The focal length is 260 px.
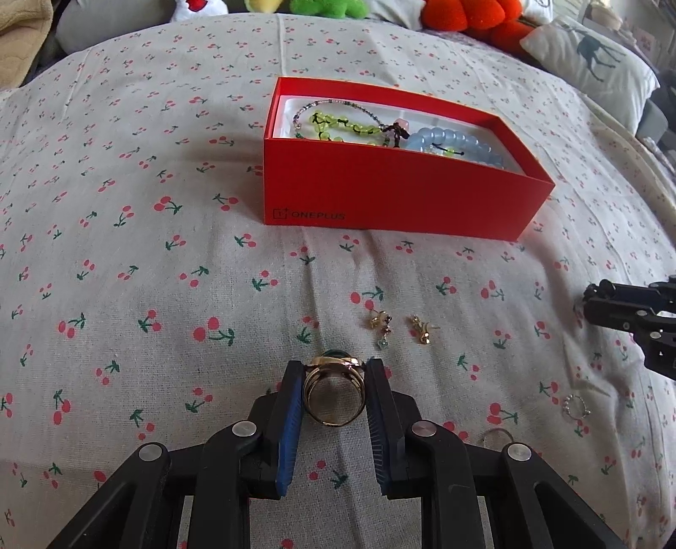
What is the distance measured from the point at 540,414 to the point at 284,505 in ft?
0.43

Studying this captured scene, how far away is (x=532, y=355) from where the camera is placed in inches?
5.83

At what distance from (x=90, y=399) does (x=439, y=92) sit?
1.462 ft

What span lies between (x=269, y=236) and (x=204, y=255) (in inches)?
1.46

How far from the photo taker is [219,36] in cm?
29.9

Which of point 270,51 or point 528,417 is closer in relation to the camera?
point 528,417

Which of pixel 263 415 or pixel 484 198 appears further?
pixel 484 198

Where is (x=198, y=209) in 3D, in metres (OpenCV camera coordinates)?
(-0.081, -0.043, 0.165)

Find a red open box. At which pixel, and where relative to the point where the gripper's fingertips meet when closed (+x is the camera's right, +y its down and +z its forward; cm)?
[392, 198], offset (3.0, -8.2, 3.4)

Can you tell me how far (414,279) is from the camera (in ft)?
0.55

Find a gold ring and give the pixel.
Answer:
(333, 422)

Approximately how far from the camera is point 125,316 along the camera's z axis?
0.12m

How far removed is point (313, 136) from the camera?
16.8 centimetres

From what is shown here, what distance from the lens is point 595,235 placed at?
0.22 m

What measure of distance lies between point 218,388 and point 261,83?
0.29m

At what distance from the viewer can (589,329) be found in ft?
0.53

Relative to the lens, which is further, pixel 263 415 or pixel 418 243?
pixel 418 243

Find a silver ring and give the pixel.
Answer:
(576, 405)

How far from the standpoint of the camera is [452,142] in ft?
0.63

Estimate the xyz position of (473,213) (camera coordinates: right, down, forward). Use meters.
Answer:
(0.085, -0.044, 0.178)
